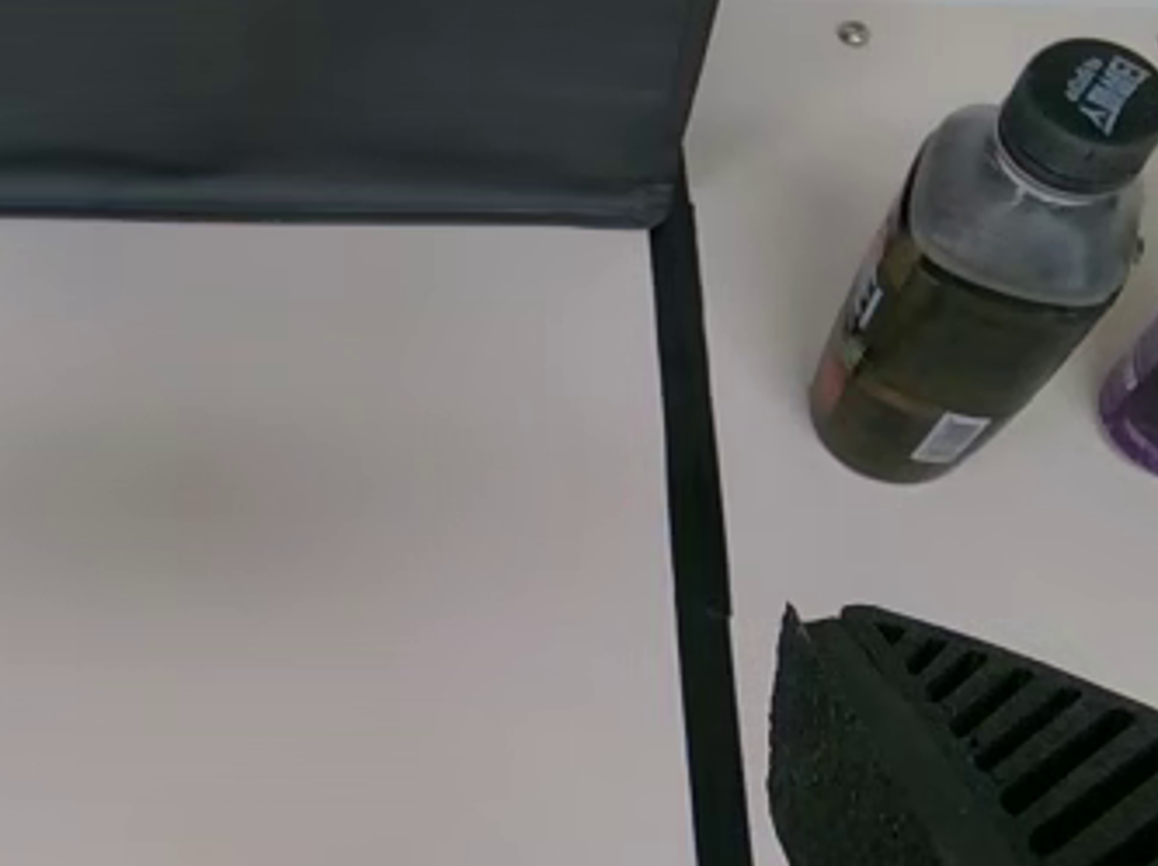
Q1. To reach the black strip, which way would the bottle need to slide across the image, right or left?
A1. left

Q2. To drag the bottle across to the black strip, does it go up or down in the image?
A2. down

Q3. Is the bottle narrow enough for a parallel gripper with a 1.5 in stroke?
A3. no

